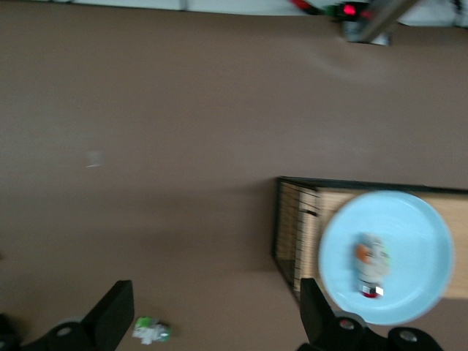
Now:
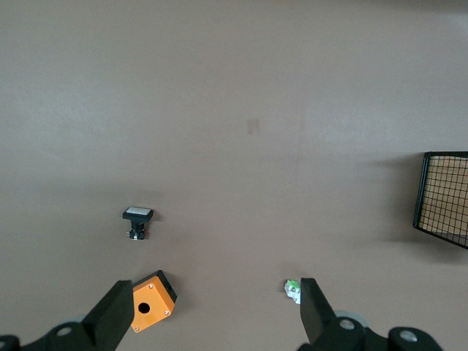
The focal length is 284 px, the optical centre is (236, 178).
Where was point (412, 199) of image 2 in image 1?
[266, 226]
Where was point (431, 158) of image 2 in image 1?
[281, 184]
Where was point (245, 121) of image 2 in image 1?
[84, 153]
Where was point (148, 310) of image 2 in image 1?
out of view
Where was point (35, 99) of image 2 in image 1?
out of view
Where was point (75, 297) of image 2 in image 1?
out of view
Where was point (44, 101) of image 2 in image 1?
out of view
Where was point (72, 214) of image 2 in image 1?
out of view
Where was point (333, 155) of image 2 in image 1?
[179, 184]
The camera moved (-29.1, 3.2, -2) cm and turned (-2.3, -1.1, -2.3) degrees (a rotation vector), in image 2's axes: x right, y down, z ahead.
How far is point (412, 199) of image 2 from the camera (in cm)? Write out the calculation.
Same point in image 1: (266, 226)
Lens distortion: small
With the camera's turn undone = (266, 226) rotated by (2.3, 1.1, 2.3) degrees = (270, 216)
Parallax in x = 270 - 412 = -142 px
Pixels from centre = 270 - 236 = 34 px
Depth = (focal length * move right - pixels from centre * move ahead) / parallax = (284 * (-29.1) - 34 * (-2)) / (-142) = (-8264.4 - (-68)) / (-142) = -8196.4 / (-142) = 57.7 cm
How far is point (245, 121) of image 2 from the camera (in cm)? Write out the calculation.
Same point in image 1: (84, 153)
Lens distortion: small
With the camera's turn undone = (84, 153) rotated by (2.3, 1.1, 2.3) degrees = (92, 136)
Parallax in x = 92 - 245 = -153 px
Pixels from centre = 92 - 236 = -144 px
Depth = (focal length * move right - pixels from centre * move ahead) / parallax = (284 * (-29.1) - (-144) * (-2)) / (-153) = (-8264.4 - 288) / (-153) = -8552.4 / (-153) = 55.9 cm
